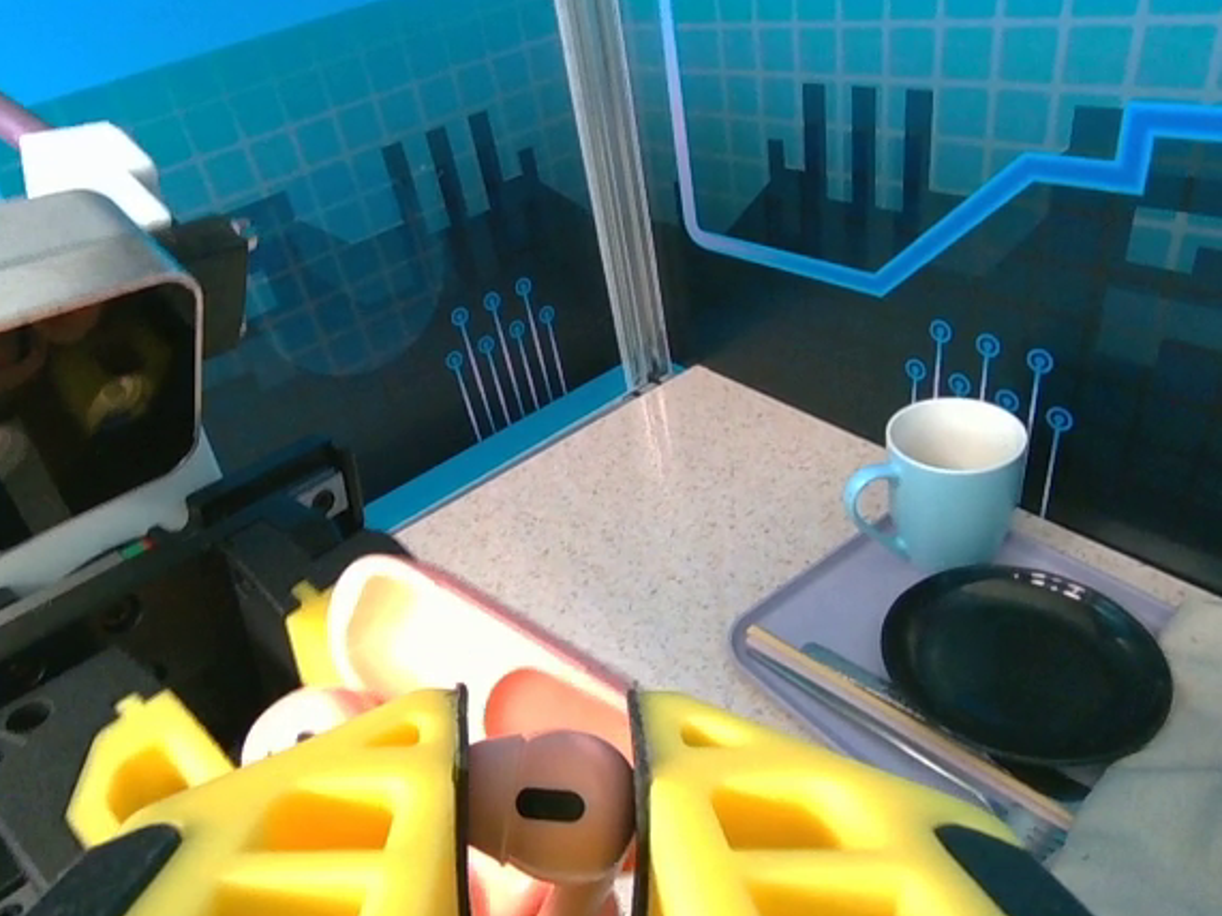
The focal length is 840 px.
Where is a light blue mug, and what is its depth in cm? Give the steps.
Pixel: (938, 437)
Edge pixels: (899, 554), (992, 406)
Size in pixels = sqrt((992 - 899)^2 + (554 - 406)^2) = 175 px
Real size: about 11.8 cm
Depth = focal length * real size / size in pixels = 840 * 11.8 / 175 = 56.6 cm
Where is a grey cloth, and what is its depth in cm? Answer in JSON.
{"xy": [1139, 857], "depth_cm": 37.4}
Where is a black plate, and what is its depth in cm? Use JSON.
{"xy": [1024, 662], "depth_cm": 49.4}
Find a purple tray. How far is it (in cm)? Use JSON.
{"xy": [833, 608], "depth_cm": 57.1}
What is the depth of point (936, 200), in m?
0.571
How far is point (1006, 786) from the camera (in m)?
0.441
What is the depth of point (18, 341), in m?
0.099
